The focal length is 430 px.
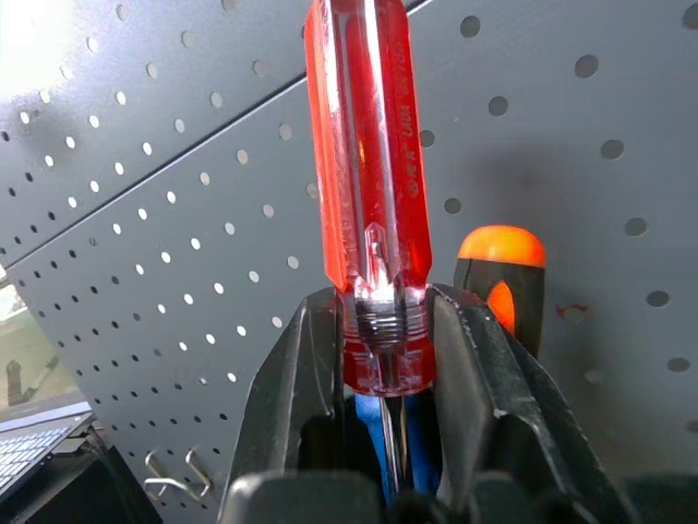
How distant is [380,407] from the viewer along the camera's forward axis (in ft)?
0.31

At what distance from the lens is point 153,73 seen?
178 mm

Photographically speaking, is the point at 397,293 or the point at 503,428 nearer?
the point at 503,428

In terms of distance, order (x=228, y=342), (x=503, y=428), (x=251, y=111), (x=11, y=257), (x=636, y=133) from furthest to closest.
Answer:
(x=11, y=257), (x=228, y=342), (x=251, y=111), (x=636, y=133), (x=503, y=428)

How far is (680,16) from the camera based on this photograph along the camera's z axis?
102mm

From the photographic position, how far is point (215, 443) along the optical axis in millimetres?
262

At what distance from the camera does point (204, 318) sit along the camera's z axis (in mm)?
222

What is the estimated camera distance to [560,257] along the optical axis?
0.442 feet

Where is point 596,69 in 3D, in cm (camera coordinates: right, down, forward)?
(6.6, -5.2, 11.3)

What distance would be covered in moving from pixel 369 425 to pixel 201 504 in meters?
0.28

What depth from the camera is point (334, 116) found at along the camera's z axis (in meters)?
0.09

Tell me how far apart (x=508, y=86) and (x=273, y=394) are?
10.8cm

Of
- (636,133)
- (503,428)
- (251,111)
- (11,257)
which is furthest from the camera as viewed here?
(11,257)

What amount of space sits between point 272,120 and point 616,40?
0.367ft

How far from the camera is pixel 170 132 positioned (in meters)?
0.19

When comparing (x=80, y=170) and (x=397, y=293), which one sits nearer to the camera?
(x=397, y=293)

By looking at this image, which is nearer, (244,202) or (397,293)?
(397,293)

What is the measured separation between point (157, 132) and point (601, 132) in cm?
17.3

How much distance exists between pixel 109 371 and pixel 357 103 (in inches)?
10.86

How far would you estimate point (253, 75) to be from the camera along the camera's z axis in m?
0.16

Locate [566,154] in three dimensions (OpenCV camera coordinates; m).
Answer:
(0.063, -0.032, 0.124)

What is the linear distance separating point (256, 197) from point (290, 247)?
2.5 centimetres

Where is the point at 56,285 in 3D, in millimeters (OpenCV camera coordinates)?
(-187, 14, 271)
